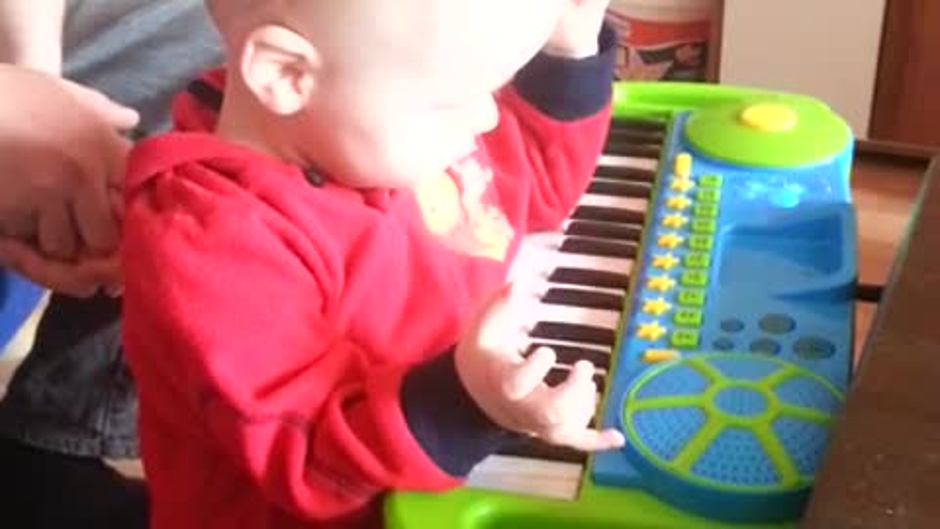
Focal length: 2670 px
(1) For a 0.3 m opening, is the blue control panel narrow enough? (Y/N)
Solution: Y
